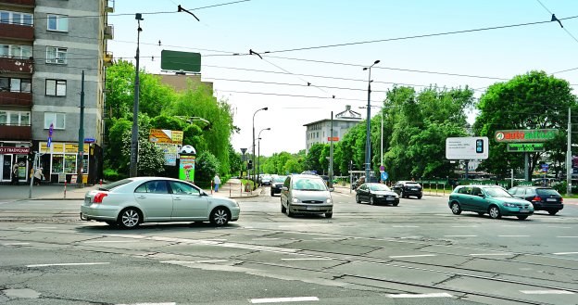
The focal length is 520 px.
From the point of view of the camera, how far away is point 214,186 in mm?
44031

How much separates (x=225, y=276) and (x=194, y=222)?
27.9ft

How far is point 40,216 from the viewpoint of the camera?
17188mm

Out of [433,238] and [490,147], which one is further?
[490,147]

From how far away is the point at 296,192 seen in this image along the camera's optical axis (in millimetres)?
20109

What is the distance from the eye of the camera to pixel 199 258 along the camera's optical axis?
9.75 m

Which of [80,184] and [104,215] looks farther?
[80,184]

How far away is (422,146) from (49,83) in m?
46.1

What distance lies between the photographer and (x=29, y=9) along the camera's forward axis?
140 feet

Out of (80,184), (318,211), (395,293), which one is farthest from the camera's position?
(80,184)

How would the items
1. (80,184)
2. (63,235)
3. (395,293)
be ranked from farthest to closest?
(80,184) > (63,235) > (395,293)

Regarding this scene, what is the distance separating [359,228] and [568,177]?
40.9 metres

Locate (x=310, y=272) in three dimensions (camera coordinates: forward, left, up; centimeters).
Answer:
(871, -36, -198)

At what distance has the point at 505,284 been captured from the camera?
8219 mm

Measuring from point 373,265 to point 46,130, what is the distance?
4000cm

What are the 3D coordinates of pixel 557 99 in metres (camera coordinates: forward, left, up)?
(59.66, -30.48, 6.00)

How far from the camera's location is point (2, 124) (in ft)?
139

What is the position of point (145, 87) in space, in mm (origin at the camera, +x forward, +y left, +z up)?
(64875, 17689, 8014)

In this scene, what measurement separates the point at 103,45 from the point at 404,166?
1634 inches

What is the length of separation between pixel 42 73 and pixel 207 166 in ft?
51.3

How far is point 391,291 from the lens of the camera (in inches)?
293

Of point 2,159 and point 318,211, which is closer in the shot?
point 318,211

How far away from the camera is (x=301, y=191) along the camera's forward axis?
2023 centimetres
